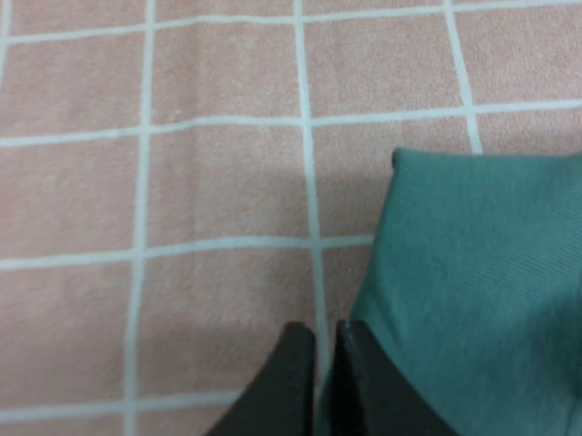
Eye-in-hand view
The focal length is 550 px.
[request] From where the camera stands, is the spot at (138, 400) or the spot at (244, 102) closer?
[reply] the spot at (138, 400)
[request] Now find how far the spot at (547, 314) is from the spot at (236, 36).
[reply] roughly 12.2 cm
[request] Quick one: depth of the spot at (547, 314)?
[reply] roughly 12.6 cm
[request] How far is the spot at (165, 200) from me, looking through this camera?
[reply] roughly 15.6 cm
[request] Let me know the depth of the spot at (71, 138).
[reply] roughly 16.8 cm
